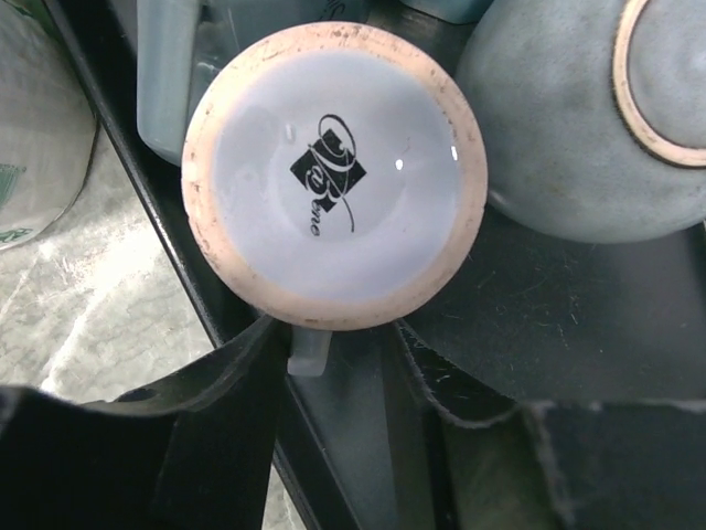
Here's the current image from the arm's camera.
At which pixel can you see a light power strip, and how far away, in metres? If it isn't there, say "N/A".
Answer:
N/A
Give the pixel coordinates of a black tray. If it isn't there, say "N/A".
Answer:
[552, 320]
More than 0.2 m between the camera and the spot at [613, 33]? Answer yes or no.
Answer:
No
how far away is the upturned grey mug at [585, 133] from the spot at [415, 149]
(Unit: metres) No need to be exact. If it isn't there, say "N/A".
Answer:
Around 0.05 m
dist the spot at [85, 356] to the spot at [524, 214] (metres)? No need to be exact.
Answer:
Around 0.19 m
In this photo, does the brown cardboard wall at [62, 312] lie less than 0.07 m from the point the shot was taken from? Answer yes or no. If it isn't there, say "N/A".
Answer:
N/A
